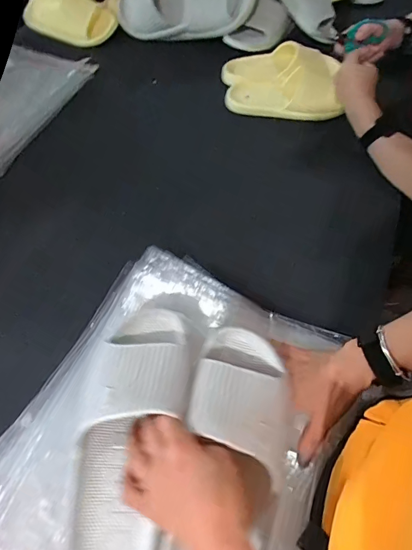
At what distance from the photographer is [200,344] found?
0.446 m

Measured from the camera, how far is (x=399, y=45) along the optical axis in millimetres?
757

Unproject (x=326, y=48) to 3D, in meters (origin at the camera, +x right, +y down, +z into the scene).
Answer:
(0.270, -0.506, 0.811)

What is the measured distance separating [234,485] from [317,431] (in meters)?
0.158

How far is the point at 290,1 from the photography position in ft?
2.863

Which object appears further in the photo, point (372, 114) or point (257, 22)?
point (257, 22)

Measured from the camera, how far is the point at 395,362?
0.400 metres

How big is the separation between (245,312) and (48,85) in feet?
2.350

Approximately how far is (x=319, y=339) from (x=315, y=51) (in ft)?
2.166

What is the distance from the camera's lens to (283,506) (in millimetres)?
424

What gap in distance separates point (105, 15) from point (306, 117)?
0.584 metres

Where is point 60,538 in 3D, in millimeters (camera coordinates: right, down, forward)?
(-142, 257, 413)

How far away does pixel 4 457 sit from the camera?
1.475 ft

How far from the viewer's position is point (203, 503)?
310mm

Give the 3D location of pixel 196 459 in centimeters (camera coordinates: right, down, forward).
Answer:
(-0.6, 14.8, 33.0)

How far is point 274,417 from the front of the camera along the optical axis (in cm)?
38.0

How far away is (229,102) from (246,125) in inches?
2.60

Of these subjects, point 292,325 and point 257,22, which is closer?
point 292,325

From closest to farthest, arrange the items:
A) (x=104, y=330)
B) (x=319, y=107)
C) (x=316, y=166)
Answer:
(x=104, y=330), (x=316, y=166), (x=319, y=107)

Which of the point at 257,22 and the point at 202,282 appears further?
the point at 257,22

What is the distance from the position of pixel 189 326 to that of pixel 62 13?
0.921m

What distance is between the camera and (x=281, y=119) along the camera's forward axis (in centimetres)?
75.2

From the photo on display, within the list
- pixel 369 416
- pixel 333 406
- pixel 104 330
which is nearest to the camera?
pixel 369 416
